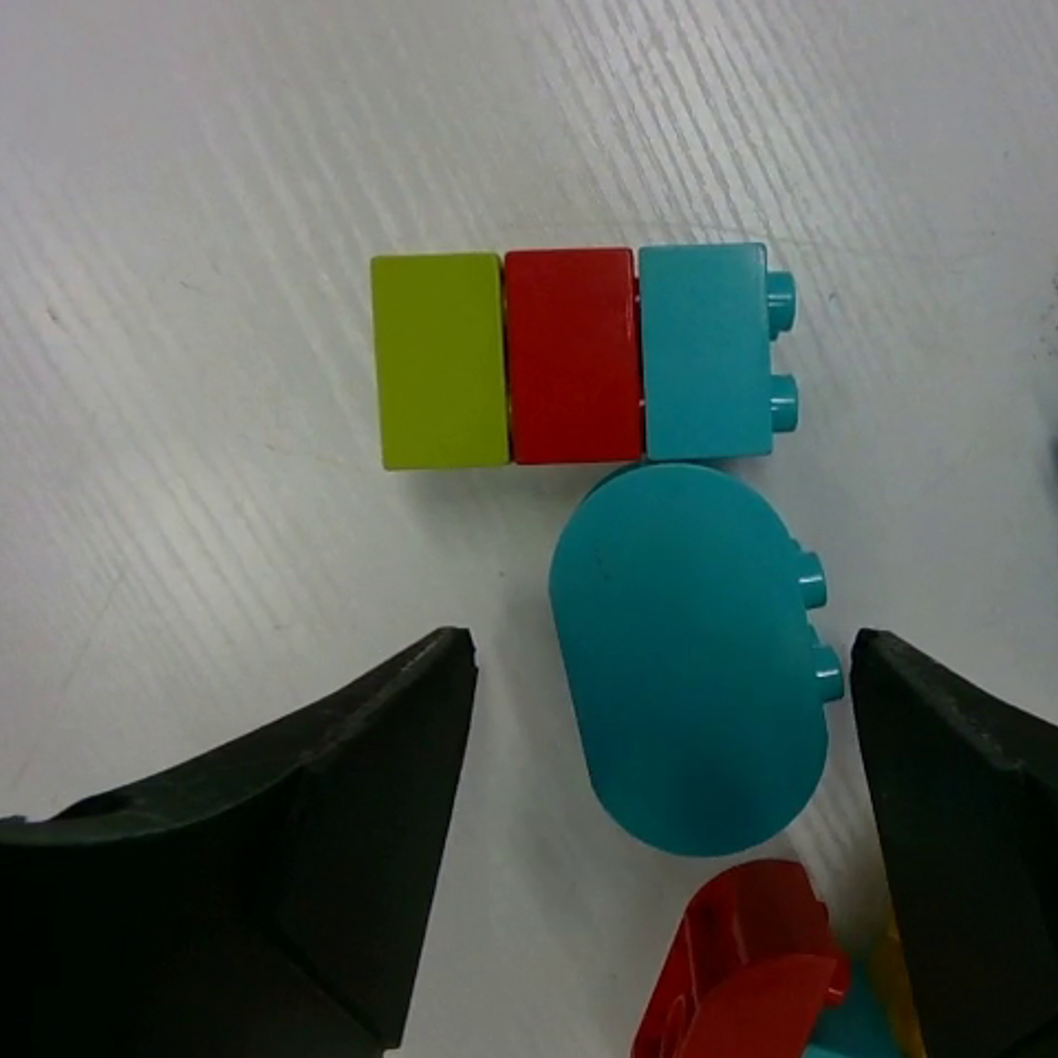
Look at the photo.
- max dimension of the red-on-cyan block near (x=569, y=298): 31 millimeters
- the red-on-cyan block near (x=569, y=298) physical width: 19 millimeters
